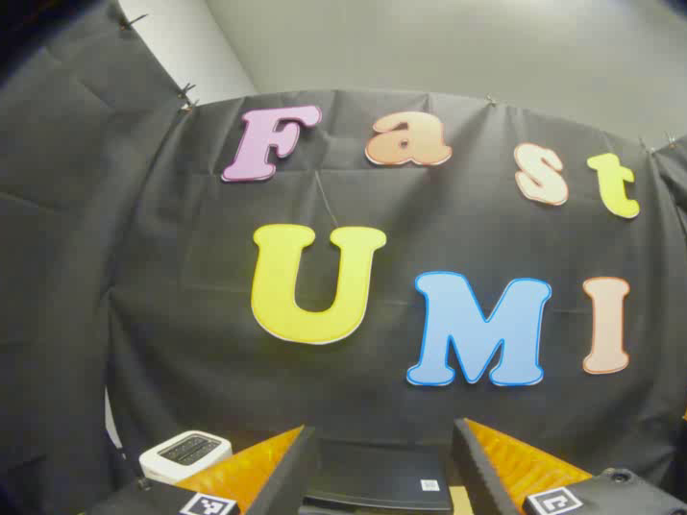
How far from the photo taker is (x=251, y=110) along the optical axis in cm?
98.3

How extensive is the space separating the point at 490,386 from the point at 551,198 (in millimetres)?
624

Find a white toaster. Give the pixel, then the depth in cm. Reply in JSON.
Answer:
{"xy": [185, 454], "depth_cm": 45.1}

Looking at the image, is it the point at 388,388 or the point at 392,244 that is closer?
the point at 388,388

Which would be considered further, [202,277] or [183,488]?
[202,277]

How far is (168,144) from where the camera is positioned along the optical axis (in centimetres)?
95.6

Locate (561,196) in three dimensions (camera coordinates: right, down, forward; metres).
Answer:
(0.633, -0.227, 0.727)

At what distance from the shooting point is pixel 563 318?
2.085 ft

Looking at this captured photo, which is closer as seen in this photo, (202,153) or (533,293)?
(533,293)

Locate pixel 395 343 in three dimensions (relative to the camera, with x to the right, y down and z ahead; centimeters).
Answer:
(11.9, 22.7, 68.1)

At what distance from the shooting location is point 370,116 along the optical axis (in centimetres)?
91.0

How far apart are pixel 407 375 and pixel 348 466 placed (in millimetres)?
284

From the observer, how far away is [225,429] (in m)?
0.667

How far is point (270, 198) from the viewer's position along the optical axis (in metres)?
0.850

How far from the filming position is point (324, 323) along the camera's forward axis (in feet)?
2.325

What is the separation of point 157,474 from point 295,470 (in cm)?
53.8

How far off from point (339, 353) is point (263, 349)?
0.629 feet

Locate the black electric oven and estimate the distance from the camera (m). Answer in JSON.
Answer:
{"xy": [377, 505], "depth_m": 0.317}

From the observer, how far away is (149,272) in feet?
2.634
